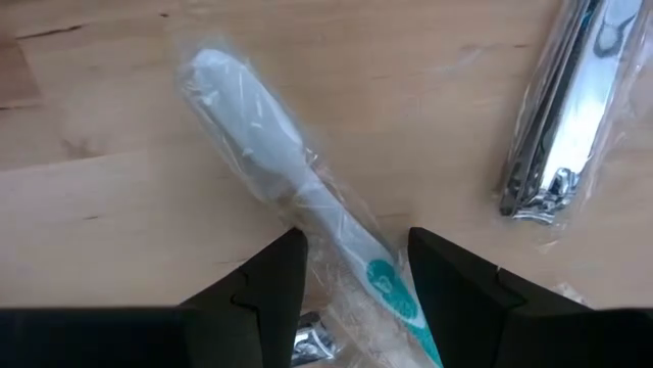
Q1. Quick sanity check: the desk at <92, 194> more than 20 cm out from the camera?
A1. no

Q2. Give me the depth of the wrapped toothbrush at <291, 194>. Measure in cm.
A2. It's about 10.0 cm away.

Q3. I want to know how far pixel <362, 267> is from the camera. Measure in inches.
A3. Somewhere near 4.1 in.

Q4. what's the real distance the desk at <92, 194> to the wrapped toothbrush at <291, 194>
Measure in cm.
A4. It comes to 6.0 cm.

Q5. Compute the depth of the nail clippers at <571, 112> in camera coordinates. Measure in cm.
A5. It's about 9.1 cm away.

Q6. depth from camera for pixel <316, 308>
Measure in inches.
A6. About 4.6 in.

